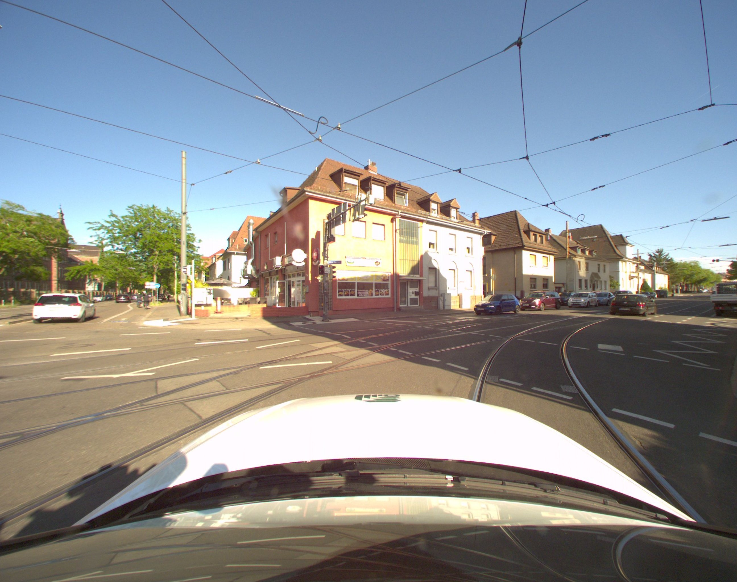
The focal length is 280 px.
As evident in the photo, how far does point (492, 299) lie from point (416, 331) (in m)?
12.3

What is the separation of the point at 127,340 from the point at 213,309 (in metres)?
9.70

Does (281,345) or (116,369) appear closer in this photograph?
(116,369)

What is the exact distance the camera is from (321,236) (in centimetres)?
1750

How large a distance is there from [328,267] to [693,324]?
18650 millimetres

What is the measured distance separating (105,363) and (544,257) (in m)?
42.3

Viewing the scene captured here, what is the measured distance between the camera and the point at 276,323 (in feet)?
48.3

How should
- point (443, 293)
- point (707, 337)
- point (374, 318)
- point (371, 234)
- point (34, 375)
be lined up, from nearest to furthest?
point (34, 375), point (707, 337), point (374, 318), point (371, 234), point (443, 293)

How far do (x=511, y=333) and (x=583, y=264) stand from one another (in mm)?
45745

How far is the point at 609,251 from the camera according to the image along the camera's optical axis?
60.4m

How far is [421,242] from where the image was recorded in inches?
895

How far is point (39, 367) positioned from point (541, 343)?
12.2 metres

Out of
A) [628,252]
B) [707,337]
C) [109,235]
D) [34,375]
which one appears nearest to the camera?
[34,375]

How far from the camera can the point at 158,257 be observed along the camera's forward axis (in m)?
44.4

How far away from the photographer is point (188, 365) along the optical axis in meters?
5.95

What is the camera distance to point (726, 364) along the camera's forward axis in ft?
19.3

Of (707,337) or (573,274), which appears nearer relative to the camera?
(707,337)

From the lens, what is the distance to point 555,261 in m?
44.9

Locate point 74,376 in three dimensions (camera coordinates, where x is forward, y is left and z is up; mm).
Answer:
(5230, 5674, -1637)

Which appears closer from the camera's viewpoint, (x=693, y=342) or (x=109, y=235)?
(x=693, y=342)

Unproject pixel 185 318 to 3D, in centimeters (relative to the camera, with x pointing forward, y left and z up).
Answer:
(1762, 1203, -184)

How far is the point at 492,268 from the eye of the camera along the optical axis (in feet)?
118

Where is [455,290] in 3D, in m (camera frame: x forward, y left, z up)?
(25.52, -7.62, -0.12)
